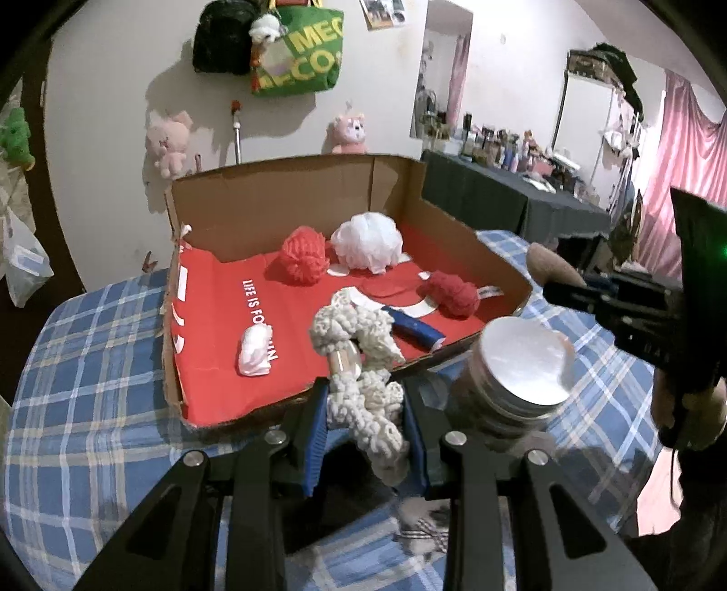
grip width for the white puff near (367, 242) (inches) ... 3
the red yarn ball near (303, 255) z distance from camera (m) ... 0.31
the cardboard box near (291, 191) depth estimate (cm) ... 34
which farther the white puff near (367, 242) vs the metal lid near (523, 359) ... white puff
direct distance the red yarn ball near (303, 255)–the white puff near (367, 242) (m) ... 0.08
